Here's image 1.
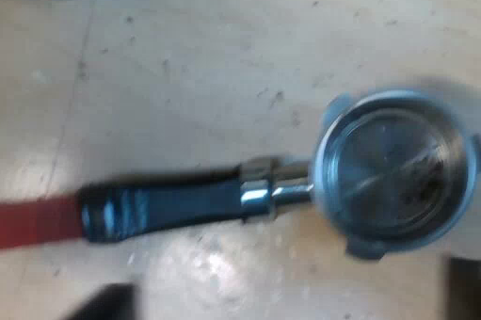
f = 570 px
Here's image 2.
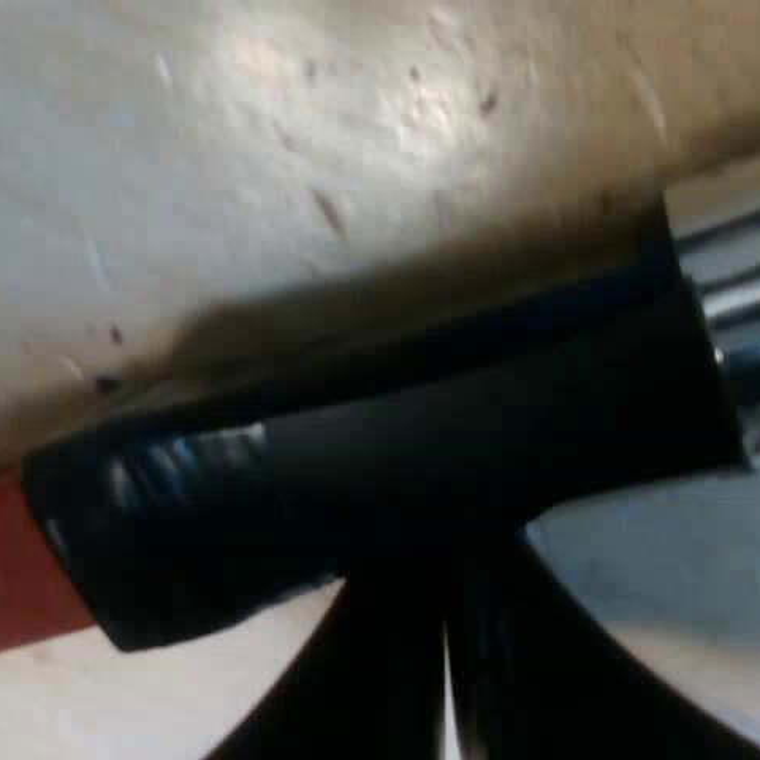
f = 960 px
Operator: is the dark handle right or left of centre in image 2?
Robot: left
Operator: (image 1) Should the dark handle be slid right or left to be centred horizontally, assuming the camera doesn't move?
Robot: right
